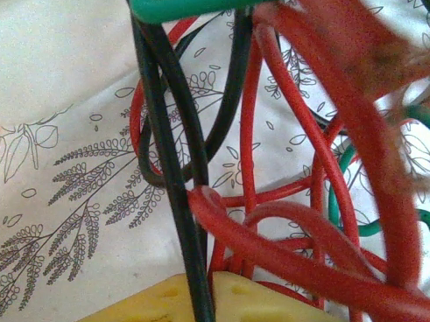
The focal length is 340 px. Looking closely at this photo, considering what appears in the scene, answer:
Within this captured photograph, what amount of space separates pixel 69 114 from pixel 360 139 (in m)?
0.101

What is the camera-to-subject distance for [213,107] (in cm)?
11.2

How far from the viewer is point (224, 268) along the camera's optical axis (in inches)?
3.88

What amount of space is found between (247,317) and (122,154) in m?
0.066

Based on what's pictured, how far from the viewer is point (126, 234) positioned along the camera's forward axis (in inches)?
4.18

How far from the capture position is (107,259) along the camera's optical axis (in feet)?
0.345

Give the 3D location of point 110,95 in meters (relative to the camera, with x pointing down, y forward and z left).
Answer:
(-0.023, 0.118, 0.036)

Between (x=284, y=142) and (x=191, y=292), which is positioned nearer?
(x=191, y=292)

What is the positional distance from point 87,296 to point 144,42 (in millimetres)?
81

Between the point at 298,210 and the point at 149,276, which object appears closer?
the point at 298,210

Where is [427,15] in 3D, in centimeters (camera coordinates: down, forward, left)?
(-4.6, 11.1, -6.7)

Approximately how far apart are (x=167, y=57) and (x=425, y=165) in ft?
0.268

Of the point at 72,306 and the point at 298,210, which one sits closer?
the point at 298,210

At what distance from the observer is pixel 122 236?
4.18 inches

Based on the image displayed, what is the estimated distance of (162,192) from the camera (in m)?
0.108

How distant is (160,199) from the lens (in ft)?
0.352

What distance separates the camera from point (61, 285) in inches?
4.13

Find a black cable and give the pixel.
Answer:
[170, 158]
